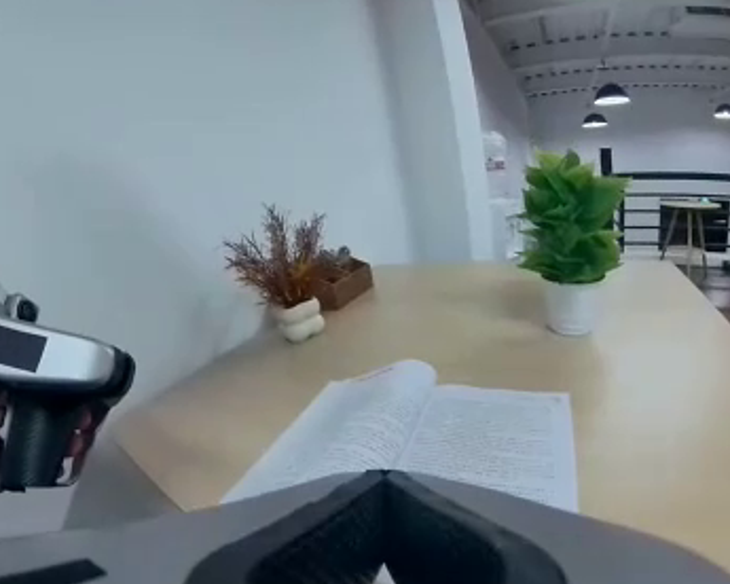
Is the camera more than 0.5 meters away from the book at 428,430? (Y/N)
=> N.
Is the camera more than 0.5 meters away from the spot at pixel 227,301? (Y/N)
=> Y.
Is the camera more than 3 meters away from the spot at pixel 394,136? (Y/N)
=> N.
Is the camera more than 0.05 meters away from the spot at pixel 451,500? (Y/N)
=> Y.
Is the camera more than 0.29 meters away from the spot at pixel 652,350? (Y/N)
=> Y.
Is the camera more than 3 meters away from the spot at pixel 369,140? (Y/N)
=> N.
